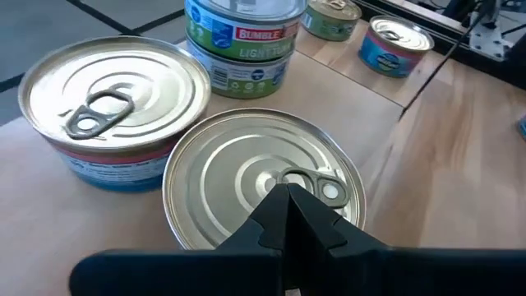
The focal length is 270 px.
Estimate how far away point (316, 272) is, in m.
0.066
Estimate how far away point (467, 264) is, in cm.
3.5
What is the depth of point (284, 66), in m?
0.203
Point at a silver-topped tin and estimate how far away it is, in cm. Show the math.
Location: (246, 164)
Edges: (163, 186), (351, 162)
Apparent span = √((351 - 163)² + (186 - 162)²) = 190 px
True span ≈ 8.6 cm
Depth = focal length · true span / apparent span = 270 · 8.6 / 190 = 12.2 cm
